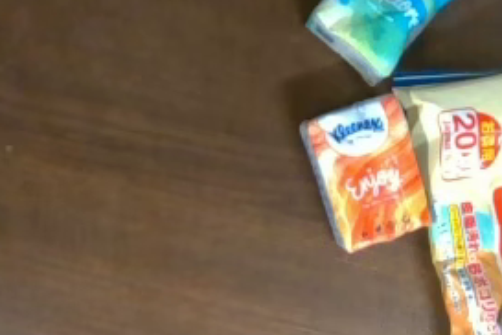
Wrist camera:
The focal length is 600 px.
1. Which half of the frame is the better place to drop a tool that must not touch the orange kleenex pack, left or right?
Left.
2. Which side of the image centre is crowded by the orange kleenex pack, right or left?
Right.
